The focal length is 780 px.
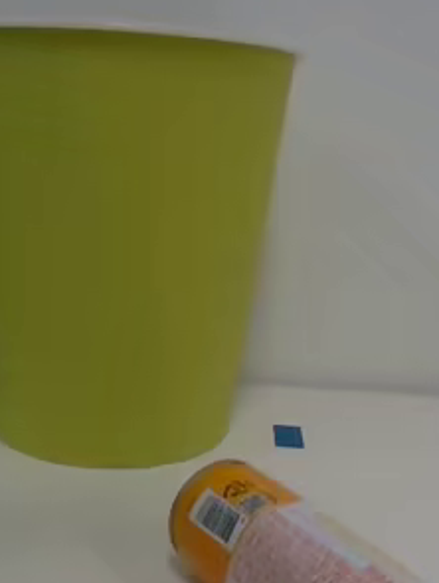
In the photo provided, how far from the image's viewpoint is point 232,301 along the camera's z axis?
45.5cm

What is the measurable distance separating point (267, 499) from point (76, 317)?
0.161 metres

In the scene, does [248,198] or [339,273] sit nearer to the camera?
[248,198]

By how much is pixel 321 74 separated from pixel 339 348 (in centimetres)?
19.8

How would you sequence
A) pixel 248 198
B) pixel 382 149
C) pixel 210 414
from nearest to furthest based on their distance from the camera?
1. pixel 248 198
2. pixel 210 414
3. pixel 382 149

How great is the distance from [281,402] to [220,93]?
0.254 metres

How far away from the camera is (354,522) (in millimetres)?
397

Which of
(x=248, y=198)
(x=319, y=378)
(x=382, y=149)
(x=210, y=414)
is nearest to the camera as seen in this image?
(x=248, y=198)

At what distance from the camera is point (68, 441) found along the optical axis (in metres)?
0.433

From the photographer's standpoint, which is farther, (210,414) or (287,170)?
(287,170)

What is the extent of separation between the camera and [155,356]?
0.425m

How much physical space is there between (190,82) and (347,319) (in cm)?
27.5

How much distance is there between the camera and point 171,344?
428 millimetres

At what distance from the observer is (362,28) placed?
55.8 cm

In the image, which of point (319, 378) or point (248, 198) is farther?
point (319, 378)

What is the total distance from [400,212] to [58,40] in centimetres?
30.5

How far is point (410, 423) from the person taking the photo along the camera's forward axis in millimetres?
546

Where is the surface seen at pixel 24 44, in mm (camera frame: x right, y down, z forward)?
(-90, -112, 373)

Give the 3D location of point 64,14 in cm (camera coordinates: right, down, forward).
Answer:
(-10.5, -18.2, 54.8)

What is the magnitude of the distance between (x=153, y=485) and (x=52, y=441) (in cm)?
6.5

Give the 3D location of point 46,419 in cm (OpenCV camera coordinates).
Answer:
(-9.9, 7.3, 43.3)

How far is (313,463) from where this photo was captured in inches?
18.39

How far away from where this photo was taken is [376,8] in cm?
55.6
